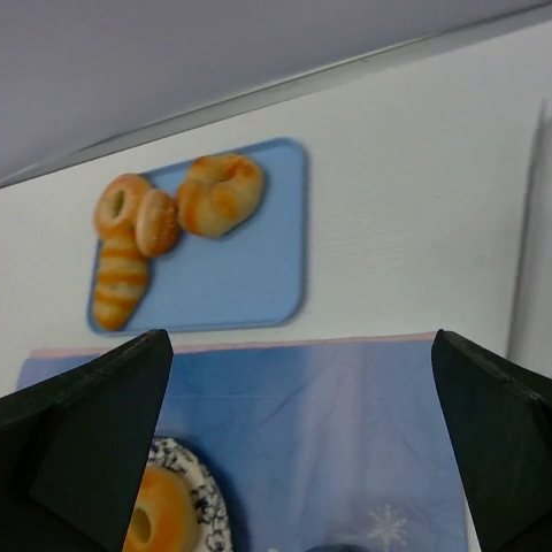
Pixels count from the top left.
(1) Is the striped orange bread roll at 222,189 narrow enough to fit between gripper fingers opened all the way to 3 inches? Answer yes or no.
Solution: No
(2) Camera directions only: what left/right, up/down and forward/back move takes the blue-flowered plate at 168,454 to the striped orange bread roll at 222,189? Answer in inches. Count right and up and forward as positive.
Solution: (2.0, 11.1, 1.2)
